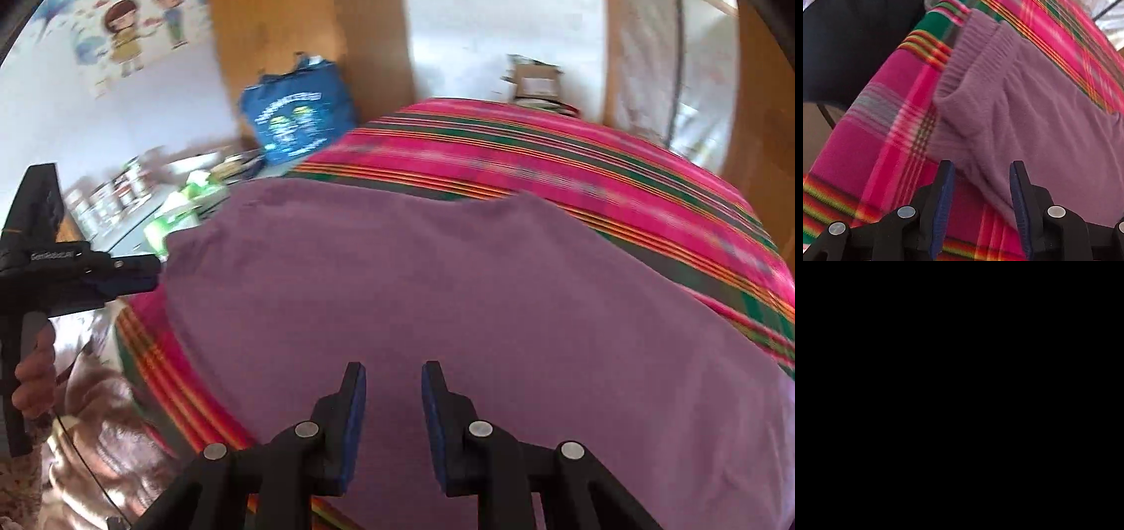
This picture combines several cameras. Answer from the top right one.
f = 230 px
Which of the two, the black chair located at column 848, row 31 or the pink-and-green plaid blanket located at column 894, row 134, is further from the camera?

black chair

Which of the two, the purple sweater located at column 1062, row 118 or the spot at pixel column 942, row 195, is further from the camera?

purple sweater located at column 1062, row 118

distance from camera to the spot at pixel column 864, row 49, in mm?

258

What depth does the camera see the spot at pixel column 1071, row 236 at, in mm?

65

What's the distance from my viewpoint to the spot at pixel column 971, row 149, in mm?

148

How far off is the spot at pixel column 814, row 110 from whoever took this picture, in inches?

29.7

